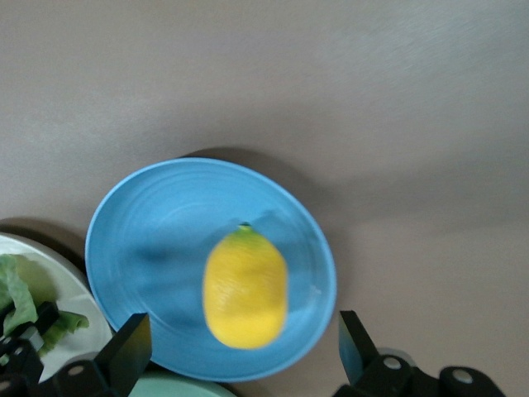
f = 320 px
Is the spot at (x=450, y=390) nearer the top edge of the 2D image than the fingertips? no
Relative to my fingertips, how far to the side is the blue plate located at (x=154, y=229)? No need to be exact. left by 3 in
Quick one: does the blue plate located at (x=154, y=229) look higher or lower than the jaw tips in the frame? higher
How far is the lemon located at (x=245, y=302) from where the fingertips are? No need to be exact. 2 in
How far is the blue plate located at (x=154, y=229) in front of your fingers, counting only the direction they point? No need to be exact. 4 in
